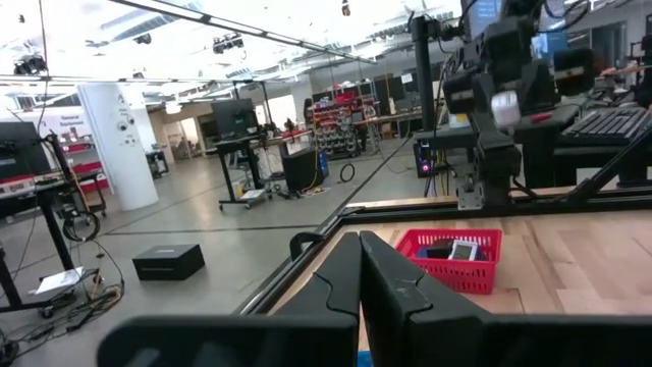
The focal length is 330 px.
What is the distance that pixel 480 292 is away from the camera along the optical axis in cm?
45.7

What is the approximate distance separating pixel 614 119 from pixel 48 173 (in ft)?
12.469

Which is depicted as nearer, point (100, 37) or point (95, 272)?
point (95, 272)

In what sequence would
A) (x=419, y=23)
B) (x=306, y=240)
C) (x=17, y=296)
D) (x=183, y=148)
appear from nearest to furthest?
1. (x=306, y=240)
2. (x=419, y=23)
3. (x=17, y=296)
4. (x=183, y=148)

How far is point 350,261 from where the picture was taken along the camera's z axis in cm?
8.1

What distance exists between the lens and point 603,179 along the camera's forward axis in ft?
2.081

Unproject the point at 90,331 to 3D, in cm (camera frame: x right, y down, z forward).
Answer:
(-160.6, 97.8, 219.3)

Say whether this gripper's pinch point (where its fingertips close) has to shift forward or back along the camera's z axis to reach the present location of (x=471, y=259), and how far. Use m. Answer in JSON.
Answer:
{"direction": "forward", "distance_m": 0.364}

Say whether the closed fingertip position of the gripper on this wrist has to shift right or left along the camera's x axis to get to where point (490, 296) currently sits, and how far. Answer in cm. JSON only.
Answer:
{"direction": "right", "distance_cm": 21.2}

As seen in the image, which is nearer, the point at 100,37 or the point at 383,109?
the point at 100,37

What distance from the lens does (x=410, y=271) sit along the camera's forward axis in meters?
0.075

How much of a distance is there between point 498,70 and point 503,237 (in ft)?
0.999

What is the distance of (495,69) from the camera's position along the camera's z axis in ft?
1.552

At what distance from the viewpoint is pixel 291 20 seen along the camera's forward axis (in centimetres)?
516.7

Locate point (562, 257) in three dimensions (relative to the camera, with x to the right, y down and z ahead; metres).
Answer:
(0.362, 0.110, 0.505)

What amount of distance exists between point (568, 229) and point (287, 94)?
5.537m

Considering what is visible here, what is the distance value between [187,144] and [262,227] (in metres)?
3.163

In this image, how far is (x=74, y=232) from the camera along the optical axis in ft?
10.622

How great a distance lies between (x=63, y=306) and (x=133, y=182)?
2.921 m

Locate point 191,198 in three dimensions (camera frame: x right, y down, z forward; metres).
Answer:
(-2.257, 0.194, 5.386)

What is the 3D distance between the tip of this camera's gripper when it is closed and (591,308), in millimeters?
433

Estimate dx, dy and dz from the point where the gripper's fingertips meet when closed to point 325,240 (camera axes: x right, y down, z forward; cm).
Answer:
(-1.8, 10.1, 63.0)

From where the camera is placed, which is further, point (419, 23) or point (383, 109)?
point (383, 109)

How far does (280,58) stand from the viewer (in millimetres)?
5518

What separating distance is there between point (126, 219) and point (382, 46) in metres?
4.849

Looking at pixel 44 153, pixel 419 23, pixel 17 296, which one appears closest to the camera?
pixel 419 23

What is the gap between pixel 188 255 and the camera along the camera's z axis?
109.84 inches
